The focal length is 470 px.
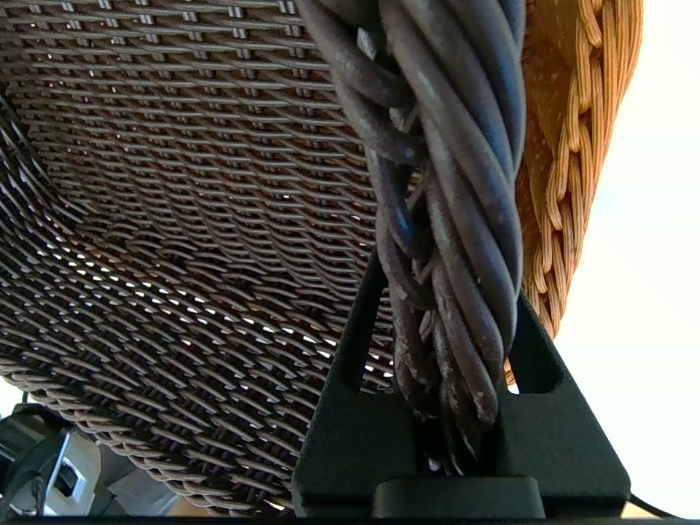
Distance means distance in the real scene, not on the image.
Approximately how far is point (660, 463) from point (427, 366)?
1.067 ft

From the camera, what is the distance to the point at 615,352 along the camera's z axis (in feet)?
0.92

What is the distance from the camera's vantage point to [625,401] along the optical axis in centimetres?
29.6

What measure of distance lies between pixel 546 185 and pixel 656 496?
12.57 inches

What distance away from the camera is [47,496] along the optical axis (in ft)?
1.65

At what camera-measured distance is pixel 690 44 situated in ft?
0.62

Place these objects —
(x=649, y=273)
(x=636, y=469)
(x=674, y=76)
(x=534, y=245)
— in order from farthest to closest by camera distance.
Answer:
(x=636, y=469)
(x=649, y=273)
(x=674, y=76)
(x=534, y=245)

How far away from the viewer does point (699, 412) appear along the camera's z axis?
0.27 m

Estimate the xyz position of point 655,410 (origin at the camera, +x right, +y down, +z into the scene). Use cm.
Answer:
(19.8, 9.6, 28.8)

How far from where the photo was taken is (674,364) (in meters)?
0.27

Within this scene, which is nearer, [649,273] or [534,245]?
[534,245]

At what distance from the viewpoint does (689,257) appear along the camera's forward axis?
0.761ft

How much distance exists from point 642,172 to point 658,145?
15mm

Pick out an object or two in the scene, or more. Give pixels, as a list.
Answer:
- dark basket (138, 183)

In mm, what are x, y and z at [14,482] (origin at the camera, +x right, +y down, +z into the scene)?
(-320, 211, 474)

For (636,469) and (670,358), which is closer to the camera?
(670,358)

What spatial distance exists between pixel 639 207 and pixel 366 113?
0.22 meters

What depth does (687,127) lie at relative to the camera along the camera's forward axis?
204 millimetres
